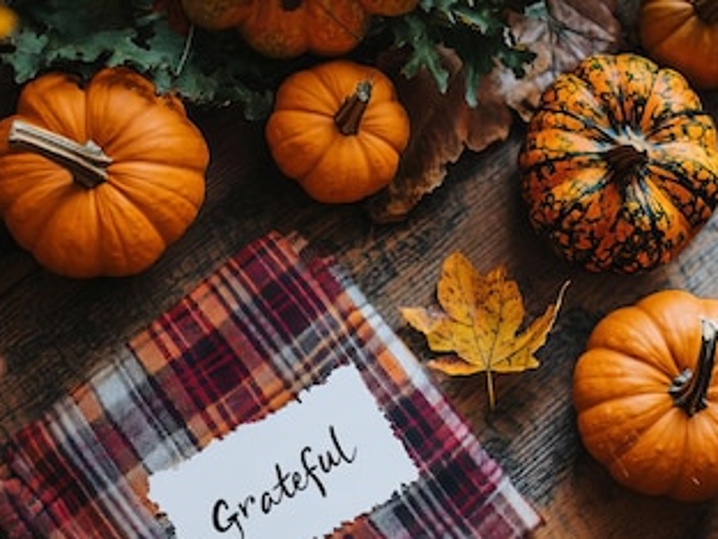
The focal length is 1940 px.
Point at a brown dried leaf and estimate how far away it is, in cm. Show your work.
Position in the image: (442, 134)
Edges: (373, 219), (498, 67)
Apparent size = √((498 - 373)² + (219 - 67)²) = 197 px
Real size ≈ 8.9 cm
Distance = focal length · real size / apparent size = 1940 · 8.9 / 197 = 87.6 cm
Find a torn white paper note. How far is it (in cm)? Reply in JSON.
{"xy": [284, 482], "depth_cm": 85.0}
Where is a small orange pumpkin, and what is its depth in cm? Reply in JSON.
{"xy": [95, 173], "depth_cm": 81.0}
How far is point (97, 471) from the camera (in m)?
0.847
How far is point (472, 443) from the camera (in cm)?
85.6
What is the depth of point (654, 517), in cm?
86.8
